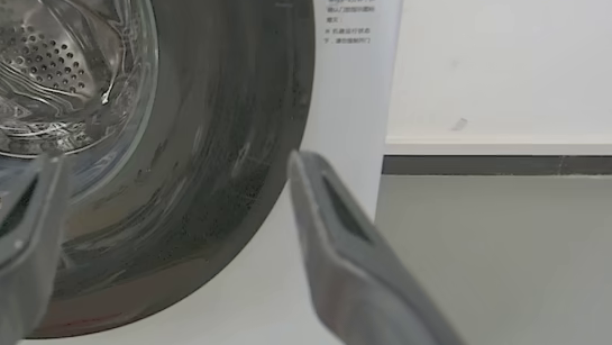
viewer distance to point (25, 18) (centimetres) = 39.5
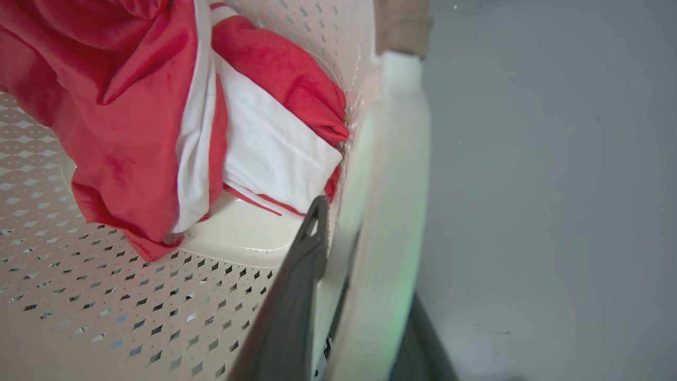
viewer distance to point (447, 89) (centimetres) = 46.7
